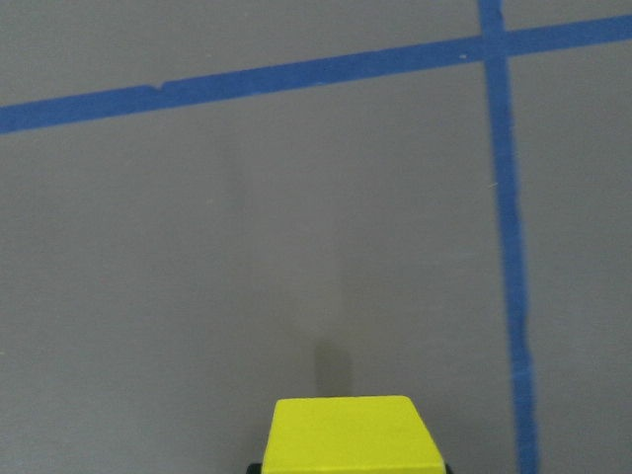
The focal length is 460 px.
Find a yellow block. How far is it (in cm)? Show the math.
Location: (348, 434)
Edges: (270, 434), (430, 434)
Apparent size = 430 - 270 = 160 px
Physical size: about 4.7 cm
Depth = focal length * physical size / apparent size = 460 * 4.7 / 160 = 13.5 cm
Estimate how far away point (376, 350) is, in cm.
19.2
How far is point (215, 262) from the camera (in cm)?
18.4
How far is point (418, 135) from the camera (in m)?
0.18
